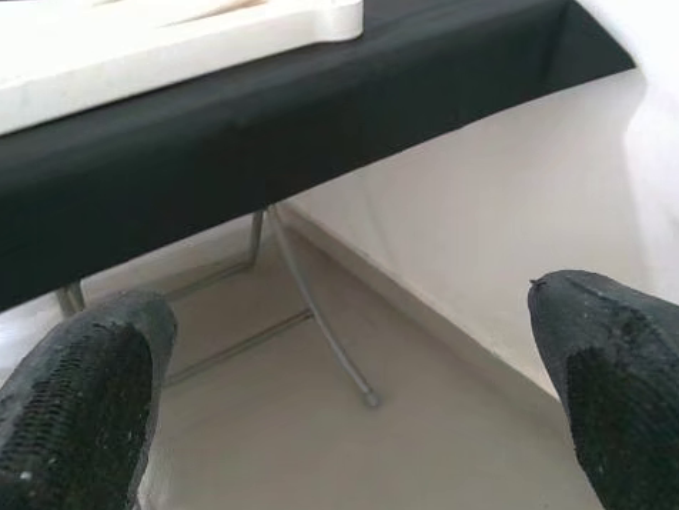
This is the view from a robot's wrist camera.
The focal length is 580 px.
[request] Which of these is closer to the viewer: the white tabletop @ (69, 59) or point (79, 482)?
[1] the white tabletop @ (69, 59)
[2] point (79, 482)
[reply] [2]
[request] From where the camera stands, is point (669, 232) or point (177, 45) closer?
[1] point (177, 45)
[2] point (669, 232)
[reply] [1]
[request] Tell me the distance from the viewpoint to point (460, 3).
[1] 32.9 cm
[2] 10.2 cm
[3] 59.2 cm
[4] 18.3 cm
[reply] [3]
[request] For this image, determine the depth of point (621, 53).
[1] 26.0 cm
[2] 11.8 cm
[3] 57.2 cm
[4] 5.4 cm
[reply] [3]
[request] Which of the two, point (615, 56) or point (16, 225), is further from the camera?
[1] point (16, 225)
[2] point (615, 56)
[reply] [2]
